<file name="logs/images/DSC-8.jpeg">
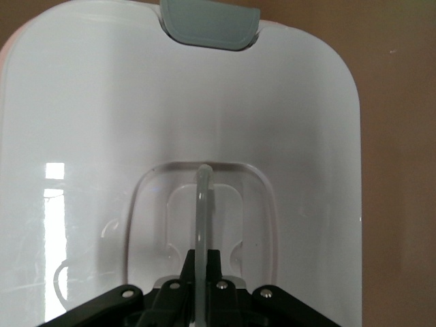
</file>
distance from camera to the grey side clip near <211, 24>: 19.2 cm
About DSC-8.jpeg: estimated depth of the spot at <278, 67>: 20.5 cm
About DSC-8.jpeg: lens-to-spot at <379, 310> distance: 32.1 cm
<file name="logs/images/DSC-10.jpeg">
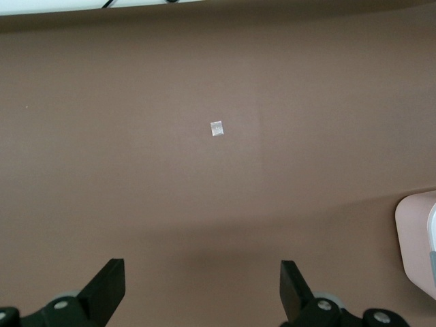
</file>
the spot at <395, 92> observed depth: 51.3 cm
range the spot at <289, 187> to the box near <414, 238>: 23.3 cm
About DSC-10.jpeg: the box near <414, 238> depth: 46.8 cm
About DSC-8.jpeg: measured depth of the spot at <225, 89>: 20.0 cm
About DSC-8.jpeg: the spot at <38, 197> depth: 16.7 cm
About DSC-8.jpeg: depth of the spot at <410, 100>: 33.4 cm
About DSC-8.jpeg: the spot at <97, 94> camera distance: 18.1 cm
